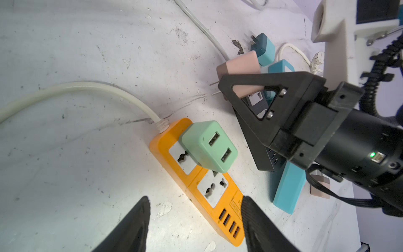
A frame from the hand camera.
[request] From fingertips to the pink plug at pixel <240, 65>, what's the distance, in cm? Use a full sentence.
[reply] The pink plug at pixel <240, 65> sits 13.4 centimeters from the gripper's fingertips.
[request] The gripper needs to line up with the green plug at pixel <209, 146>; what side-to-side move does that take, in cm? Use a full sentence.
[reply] Centering the tool tip on the green plug at pixel <209, 146> calls for a sideways translation of 1.0 centimeters right.
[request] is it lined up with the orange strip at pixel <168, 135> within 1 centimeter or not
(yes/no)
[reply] No.
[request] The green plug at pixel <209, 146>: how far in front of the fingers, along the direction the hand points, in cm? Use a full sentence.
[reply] The along-axis distance from the fingertips to the green plug at pixel <209, 146> works out to 3.3 centimeters.
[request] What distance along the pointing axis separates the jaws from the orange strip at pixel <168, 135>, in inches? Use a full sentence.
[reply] Counting only the direction the gripper points, the orange strip at pixel <168, 135> is ahead of the jaw tips by 2.5 inches.
